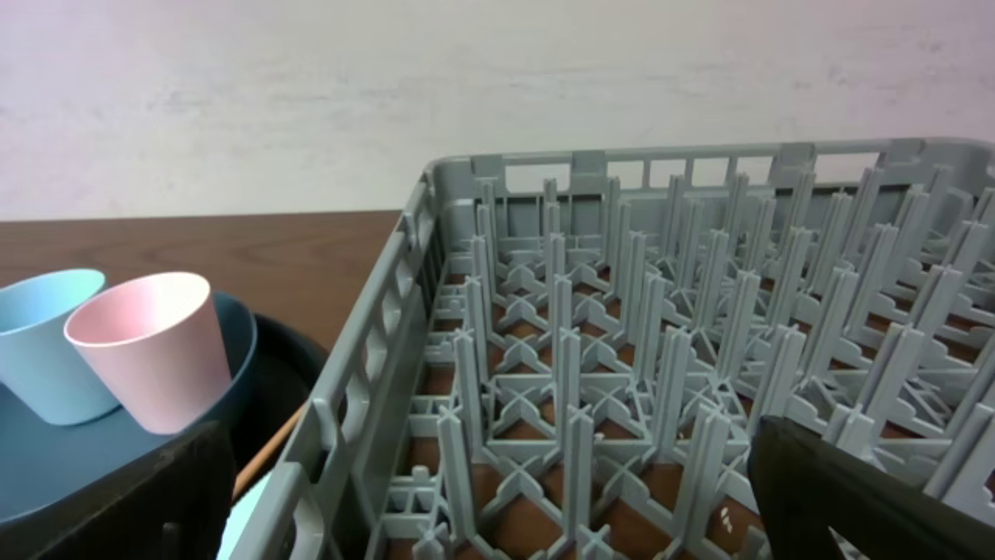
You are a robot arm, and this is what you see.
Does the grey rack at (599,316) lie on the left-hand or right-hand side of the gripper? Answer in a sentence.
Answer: I'm going with right.
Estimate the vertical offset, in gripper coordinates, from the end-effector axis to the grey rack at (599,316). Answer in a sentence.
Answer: The TCP, moving up or down in the tool frame to center on the grey rack at (599,316), needs to go 11.6 cm down.
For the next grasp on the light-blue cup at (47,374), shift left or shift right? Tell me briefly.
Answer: Going by the photo, left.
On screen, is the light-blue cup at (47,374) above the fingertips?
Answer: Yes.
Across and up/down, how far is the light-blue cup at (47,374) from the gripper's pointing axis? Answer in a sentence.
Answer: Move 27.4 cm to the left and 11.0 cm down.
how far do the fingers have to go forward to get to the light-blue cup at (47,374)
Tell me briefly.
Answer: 17.9 cm more.
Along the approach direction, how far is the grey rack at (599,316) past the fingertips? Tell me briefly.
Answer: 26.7 cm from the fingertips.
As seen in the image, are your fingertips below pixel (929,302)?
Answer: Yes.
